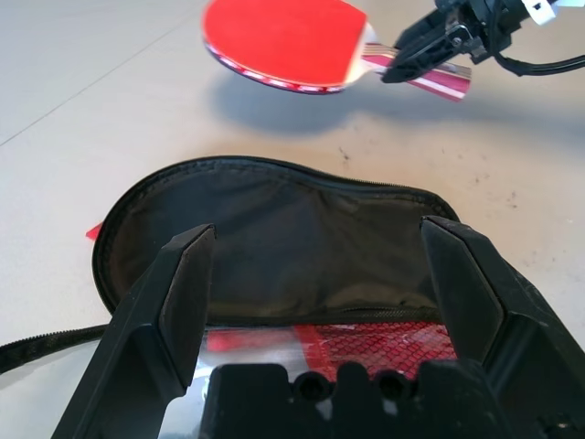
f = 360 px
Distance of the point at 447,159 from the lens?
0.340 metres
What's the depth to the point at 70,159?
0.352 metres
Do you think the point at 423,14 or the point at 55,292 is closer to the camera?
the point at 55,292
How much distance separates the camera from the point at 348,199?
0.294 metres
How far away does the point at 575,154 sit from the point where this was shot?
0.341 metres
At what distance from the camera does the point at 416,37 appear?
0.327 metres
